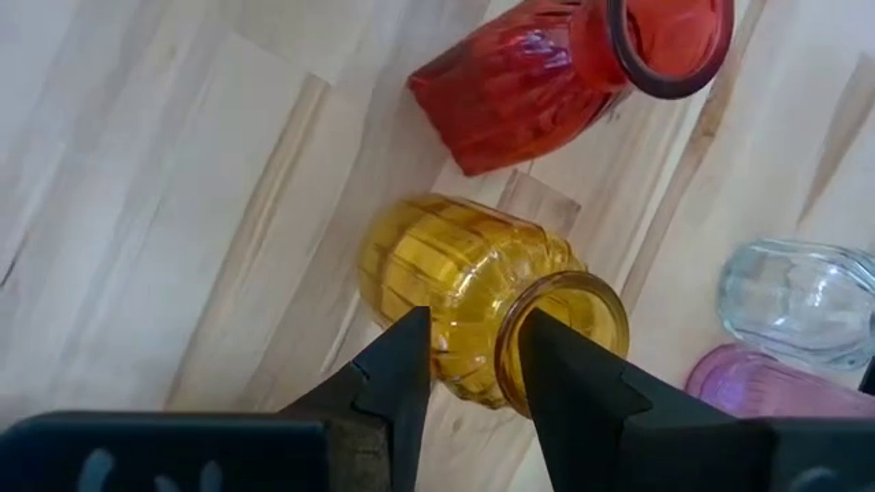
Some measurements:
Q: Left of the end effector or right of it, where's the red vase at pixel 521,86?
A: right
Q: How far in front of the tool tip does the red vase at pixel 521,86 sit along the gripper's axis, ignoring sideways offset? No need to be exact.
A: 5 centimetres
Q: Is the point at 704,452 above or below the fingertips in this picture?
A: below
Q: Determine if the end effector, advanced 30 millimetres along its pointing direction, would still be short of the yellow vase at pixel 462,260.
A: no
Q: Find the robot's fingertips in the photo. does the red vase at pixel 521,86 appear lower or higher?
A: higher
